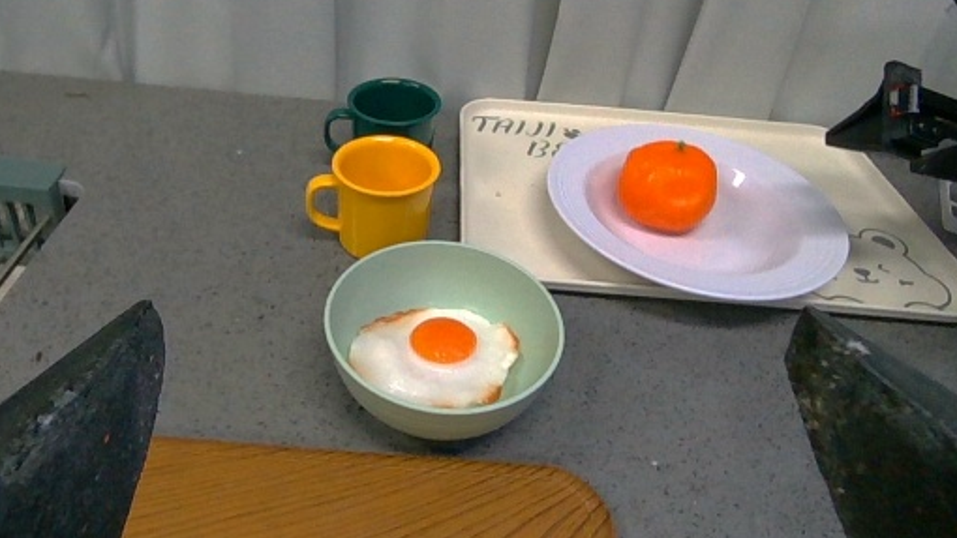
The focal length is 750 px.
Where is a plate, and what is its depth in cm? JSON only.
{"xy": [770, 242], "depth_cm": 58.7}
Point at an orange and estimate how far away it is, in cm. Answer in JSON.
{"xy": [670, 177], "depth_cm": 56.1}
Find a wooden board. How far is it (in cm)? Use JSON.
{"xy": [248, 537], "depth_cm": 35.2}
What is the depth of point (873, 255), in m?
0.585
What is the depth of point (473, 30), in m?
0.702
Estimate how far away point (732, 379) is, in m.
0.472
